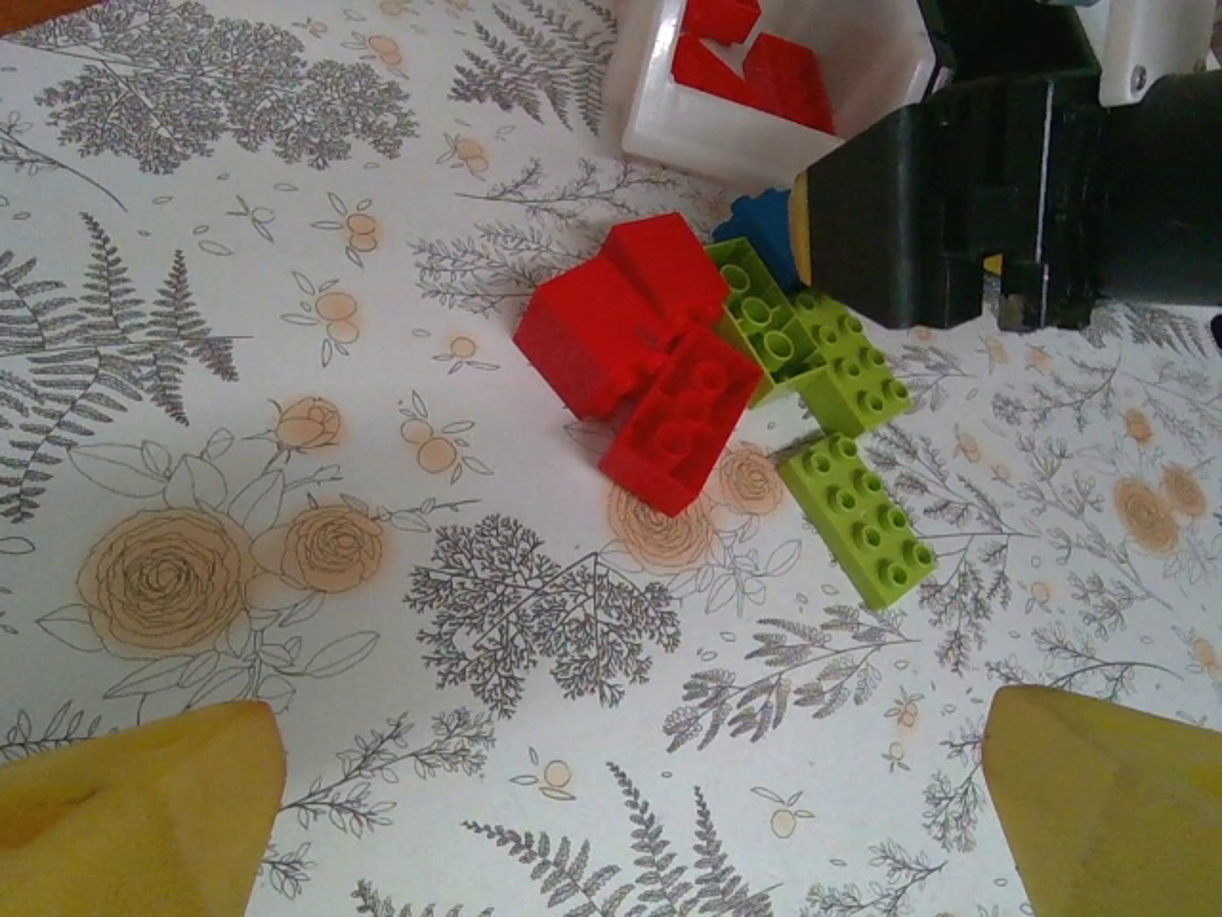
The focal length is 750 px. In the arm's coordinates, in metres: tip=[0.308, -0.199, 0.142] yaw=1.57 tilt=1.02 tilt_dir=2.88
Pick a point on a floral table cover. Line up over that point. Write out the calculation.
Floral table cover: pixel (294, 482)
Going straight down, the gripper lands at: (453, 810)
Offset right in the image ≈ -0.055 m
Offset up in the image ≈ 0.086 m
Image right, in the arm's axes = (cos(yaw), sin(yaw)) = (cos(1.57), sin(1.57)) = (0.001, 1.000)
Image up, in the arm's axes = (-sin(yaw), cos(yaw)) = (-1.000, 0.001)
Move = offset right × image right + offset up × image up = -0.055 × (0.001, 1.000) + 0.086 × (-1.000, 0.001) = (-0.086, -0.055) m
Target = tip + move = (0.308, -0.199) + (-0.086, -0.055) = (0.222, -0.254) m
Length of the move = √((-0.086)² + (-0.055)²) = 0.102 m
Lined up to begin with (within 0.02 m)? 0.102 ≥ 0.02, so no
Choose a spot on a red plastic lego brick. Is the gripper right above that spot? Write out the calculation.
Red plastic lego brick: pixel (669, 447)
Going straight down, the gripper lands at: (453, 810)
Offset right in the image ≈ 0.057 m
Offset up in the image ≈ 0.109 m
Image right, in the arm's axes = (cos(yaw), sin(yaw)) = (cos(1.57), sin(1.57)) = (0.001, 1.000)
Image up, in the arm's axes = (-sin(yaw), cos(yaw)) = (-1.000, 0.001)
Move = offset right × image right + offset up × image up = 0.057 × (0.001, 1.000) + 0.109 × (-1.000, 0.001) = (-0.109, 0.057) m
Target = tip + move = (0.308, -0.199) + (-0.109, 0.057) = (0.199, -0.142) m
Length of the move = √((-0.109)² + 0.057²) = 0.123 m
Lined up (within 0.02 m)? 0.123 ≥ 0.02, so no
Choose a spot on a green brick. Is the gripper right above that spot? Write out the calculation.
Green brick: pixel (837, 491)
Going straight down, the gripper lands at: (453, 810)
Offset right in the image ≈ 0.126 m
Offset up in the image ≈ 0.107 m
Image right, in the arm's axes = (cos(yaw), sin(yaw)) = (cos(1.57), sin(1.57)) = (0.001, 1.000)
Image up, in the arm's axes = (-sin(yaw), cos(yaw)) = (-1.000, 0.001)
Move = offset right × image right + offset up × image up = 0.126 × (0.001, 1.000) + 0.107 × (-1.000, 0.001) = (-0.107, 0.126) m
Target = tip + move = (0.308, -0.199) + (-0.107, 0.126) = (0.201, -0.073) m
Length of the move = √((-0.107)² + 0.126²) = 0.165 m
Lined up (within 0.02 m)? 0.165 ≥ 0.02, so no
